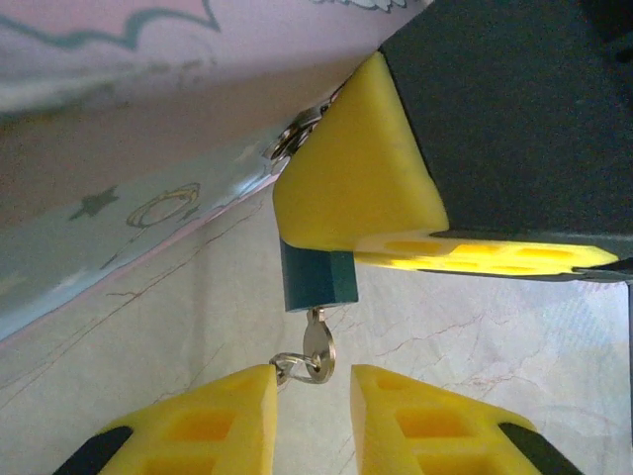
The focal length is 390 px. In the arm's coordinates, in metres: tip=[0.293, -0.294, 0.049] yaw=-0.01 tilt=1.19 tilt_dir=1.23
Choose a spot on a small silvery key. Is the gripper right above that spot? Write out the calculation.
Small silvery key: at (317, 343)
Going straight down, the gripper lands at: (314, 385)
Error right in the image ≈ -0.009 m
Error up in the image ≈ 0.006 m
Image right, in the arm's axes = (cos(yaw), sin(yaw)) = (cos(-0.01), sin(-0.01)) = (1.000, -0.010)
Image up, in the arm's axes = (-sin(yaw), cos(yaw)) = (0.010, 1.000)
Move = error right × image right + error up × image up = -0.009 × (1.000, -0.010) + 0.006 × (0.010, 1.000) = (-0.009, 0.006) m
Goal = tip + move = (0.293, -0.294) + (-0.009, 0.006) = (0.284, -0.288) m
Length of the move = √((-0.009)² + 0.006²) = 0.011 m
Lined up (within 0.02 m)? 0.011 < 0.02, so yes
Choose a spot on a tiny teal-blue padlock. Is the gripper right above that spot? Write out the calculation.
Tiny teal-blue padlock: at (318, 280)
Going straight down, the gripper lands at: (314, 385)
Error right in the image ≈ -0.015 m
Error up in the image ≈ 0.016 m
Image right, in the arm's axes = (cos(yaw), sin(yaw)) = (cos(-0.01), sin(-0.01)) = (1.000, -0.010)
Image up, in the arm's axes = (-sin(yaw), cos(yaw)) = (0.010, 1.000)
Move = error right × image right + error up × image up = -0.015 × (1.000, -0.010) + 0.016 × (0.010, 1.000) = (-0.015, 0.016) m
Goal = tip + move = (0.293, -0.294) + (-0.015, 0.016) = (0.278, -0.278) m
Length of the move = √((-0.015)² + 0.016²) = 0.022 m
Lined up (within 0.02 m)? 0.022 ≥ 0.02, so no
